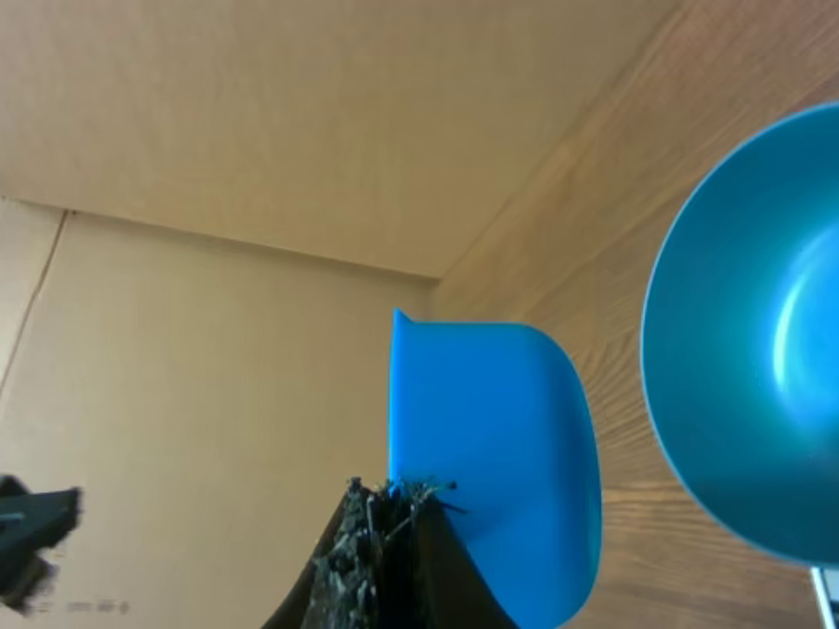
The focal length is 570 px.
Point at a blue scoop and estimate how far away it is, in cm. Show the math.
Location: (490, 430)
Edges: (390, 470), (596, 470)
Apparent span = 596 − 390 = 206 px
Real span ≈ 3.8 cm
Distance = focal length × real span ÷ apparent span = 570 × 3.8 ÷ 206 = 10.5 cm
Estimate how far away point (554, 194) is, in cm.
62.8
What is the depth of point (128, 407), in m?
0.758
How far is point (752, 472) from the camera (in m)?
0.250
